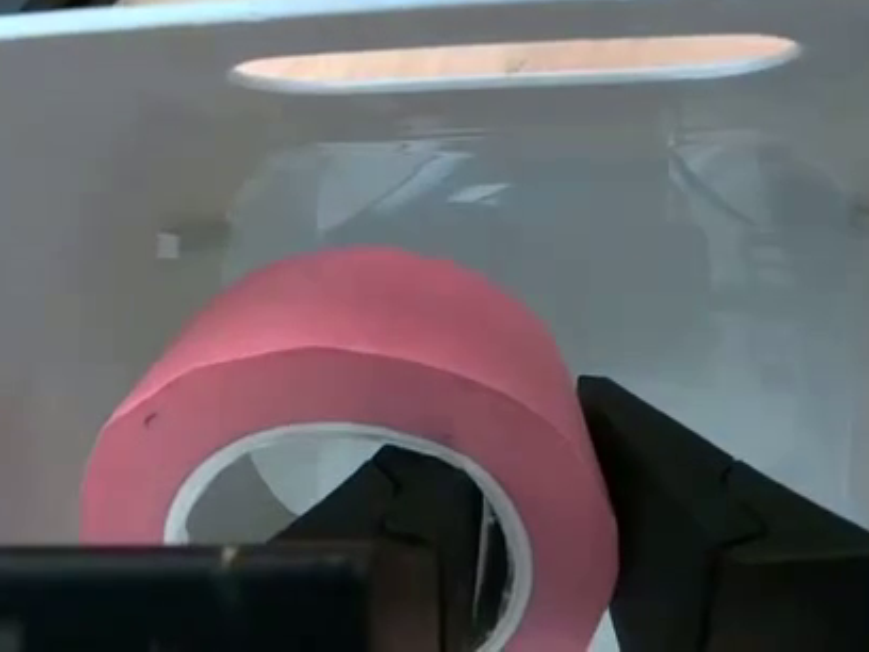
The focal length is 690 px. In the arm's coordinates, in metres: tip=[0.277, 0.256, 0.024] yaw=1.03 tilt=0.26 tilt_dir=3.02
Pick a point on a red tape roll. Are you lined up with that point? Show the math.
Red tape roll: at (350, 365)
Going straight down, the gripper lands at: (523, 395)
Error right in the picture ≈ -0.016 m
Error up in the picture ≈ 0.014 m
Picture right, in the arm's axes = (cos(yaw), sin(yaw)) = (cos(1.03), sin(1.03)) = (0.515, 0.857)
Picture up, in the arm's axes = (-sin(yaw), cos(yaw)) = (-0.857, 0.515)
Move = error right × picture right + error up × picture up = -0.016 × (0.515, 0.857) + 0.014 × (-0.857, 0.515) = (-0.020, -0.007) m
Goal = tip + move = (0.277, 0.256) + (-0.020, -0.007) = (0.257, 0.249) m
Distance to move = √((-0.020)² + (-0.007)²) = 0.021 m
Lined up (within 0.02 m)? 0.021 ≥ 0.02, so no
